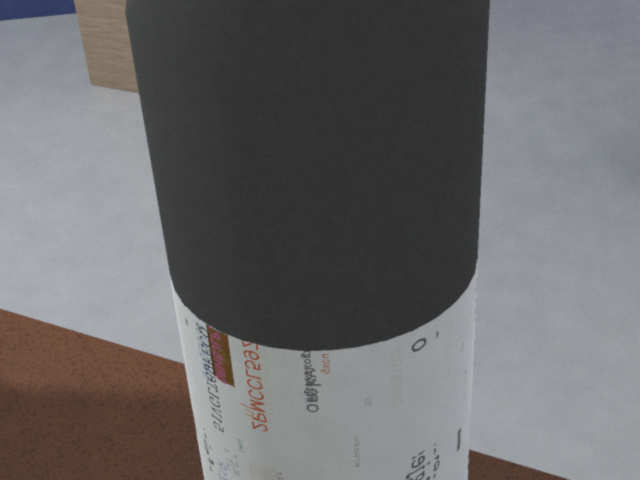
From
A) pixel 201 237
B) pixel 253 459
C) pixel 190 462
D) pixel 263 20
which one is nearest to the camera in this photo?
pixel 263 20

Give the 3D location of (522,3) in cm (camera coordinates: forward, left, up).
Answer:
(250.1, -51.2, 59.8)

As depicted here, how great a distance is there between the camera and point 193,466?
1.397ft

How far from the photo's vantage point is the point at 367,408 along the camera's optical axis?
26.1 centimetres

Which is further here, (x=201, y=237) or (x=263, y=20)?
(x=201, y=237)

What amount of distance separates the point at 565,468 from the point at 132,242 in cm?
83.2

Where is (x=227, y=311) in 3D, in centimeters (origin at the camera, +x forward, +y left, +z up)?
(25.0, 2.3, -1.8)

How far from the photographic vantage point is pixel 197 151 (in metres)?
0.225

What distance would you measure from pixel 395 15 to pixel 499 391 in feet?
3.935

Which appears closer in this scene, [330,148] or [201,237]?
[330,148]

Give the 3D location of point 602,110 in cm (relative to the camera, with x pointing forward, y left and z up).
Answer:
(200.9, -57.4, 26.3)

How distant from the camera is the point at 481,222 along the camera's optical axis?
169.8 cm

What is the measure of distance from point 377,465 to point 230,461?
44 millimetres

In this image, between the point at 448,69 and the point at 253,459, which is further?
the point at 253,459

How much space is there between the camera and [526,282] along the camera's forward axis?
1554mm

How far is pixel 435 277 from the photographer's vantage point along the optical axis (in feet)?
0.815

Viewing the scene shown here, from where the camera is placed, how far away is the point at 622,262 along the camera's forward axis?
158.4 cm

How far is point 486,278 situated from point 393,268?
1.353 meters

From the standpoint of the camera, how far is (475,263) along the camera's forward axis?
0.270 metres

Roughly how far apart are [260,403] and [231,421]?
0.052 ft

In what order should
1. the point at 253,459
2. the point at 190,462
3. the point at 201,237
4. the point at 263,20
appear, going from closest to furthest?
the point at 263,20 → the point at 201,237 → the point at 253,459 → the point at 190,462

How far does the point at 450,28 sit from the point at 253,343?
93 mm

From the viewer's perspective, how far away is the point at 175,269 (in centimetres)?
26.3
